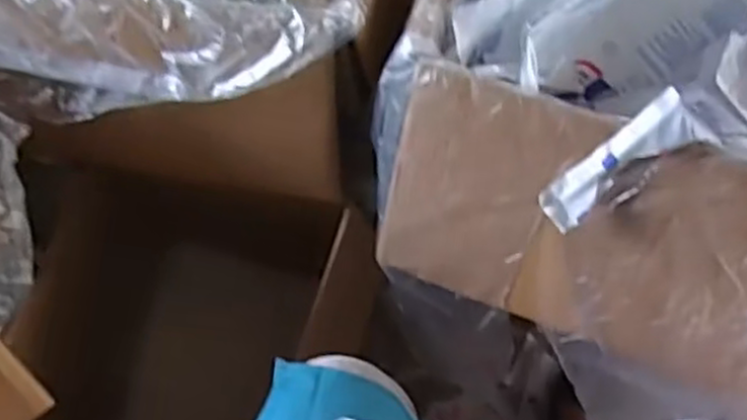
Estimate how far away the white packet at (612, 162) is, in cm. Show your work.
Endpoints: (549, 220), (686, 108)
Actual size: about 13.4 cm
Size in the image = sqrt((686 - 549)^2 + (220 - 108)^2) = 177 px
Focal length: about 760 px
Distance from the camera = focal length * actual size / size in the image = 760 * 13.4 / 177 = 57.5 cm
